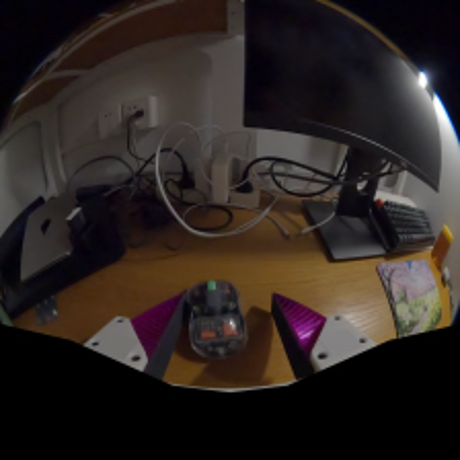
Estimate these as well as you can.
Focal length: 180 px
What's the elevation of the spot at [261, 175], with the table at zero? ~4.7cm.
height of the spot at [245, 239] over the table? ~0.0cm.
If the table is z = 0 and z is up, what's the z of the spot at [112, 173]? ~5.3cm.
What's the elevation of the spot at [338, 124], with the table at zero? ~20.3cm.
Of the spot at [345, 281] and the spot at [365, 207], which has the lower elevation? The spot at [345, 281].
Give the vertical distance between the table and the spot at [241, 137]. ~13.4cm.
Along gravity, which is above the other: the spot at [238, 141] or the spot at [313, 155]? The spot at [238, 141].
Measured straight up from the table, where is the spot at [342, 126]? ~20.3cm.
